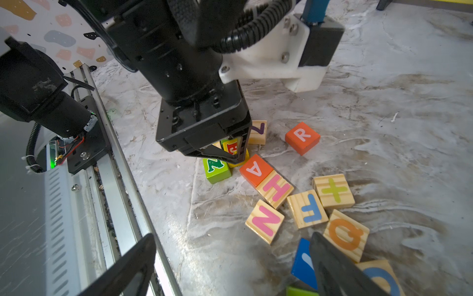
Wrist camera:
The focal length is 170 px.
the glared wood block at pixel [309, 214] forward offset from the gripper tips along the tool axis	2.2 inches.
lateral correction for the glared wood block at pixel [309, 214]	Right.
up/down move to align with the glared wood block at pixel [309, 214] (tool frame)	1.5 inches down.
